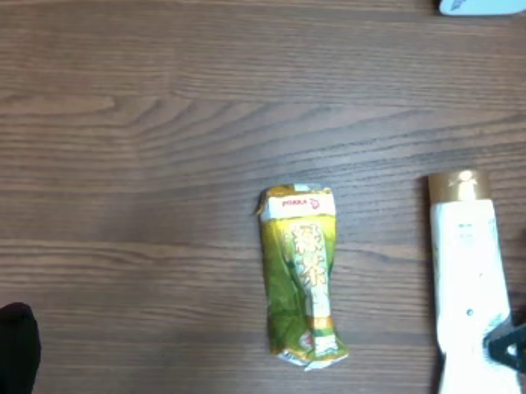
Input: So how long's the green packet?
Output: about 136 millimetres
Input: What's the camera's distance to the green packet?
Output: about 371 millimetres
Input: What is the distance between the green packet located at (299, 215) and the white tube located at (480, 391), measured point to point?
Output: about 197 millimetres
